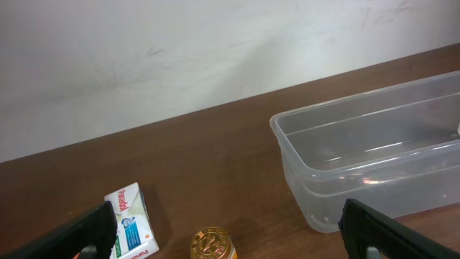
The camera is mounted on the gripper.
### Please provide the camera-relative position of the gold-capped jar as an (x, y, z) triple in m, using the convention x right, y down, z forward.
(-0.018, 0.109, 0.219)

